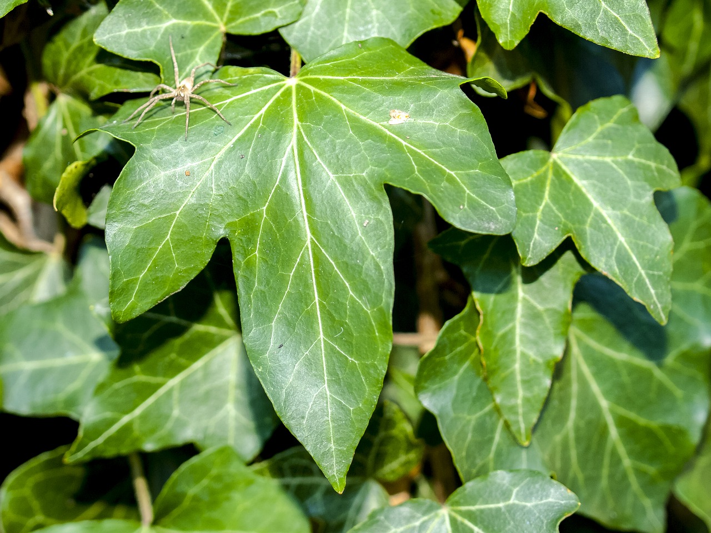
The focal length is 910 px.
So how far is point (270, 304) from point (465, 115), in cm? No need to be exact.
roughly 5 centimeters
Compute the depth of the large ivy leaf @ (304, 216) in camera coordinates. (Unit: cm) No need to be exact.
roughly 17 centimeters
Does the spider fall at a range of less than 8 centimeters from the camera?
nope
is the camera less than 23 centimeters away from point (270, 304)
yep
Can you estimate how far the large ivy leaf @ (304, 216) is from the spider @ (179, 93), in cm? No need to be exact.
roughly 4 centimeters
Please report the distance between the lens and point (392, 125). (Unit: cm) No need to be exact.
roughly 17 centimeters
